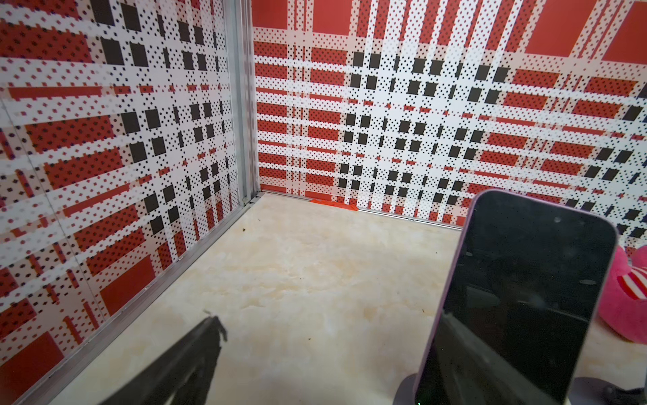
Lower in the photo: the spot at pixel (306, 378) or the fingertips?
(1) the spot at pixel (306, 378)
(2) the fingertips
1

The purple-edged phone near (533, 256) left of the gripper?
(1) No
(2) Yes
1

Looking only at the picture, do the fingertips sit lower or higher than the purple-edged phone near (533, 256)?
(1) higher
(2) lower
2

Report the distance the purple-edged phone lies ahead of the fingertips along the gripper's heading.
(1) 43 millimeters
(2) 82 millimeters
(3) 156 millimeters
1

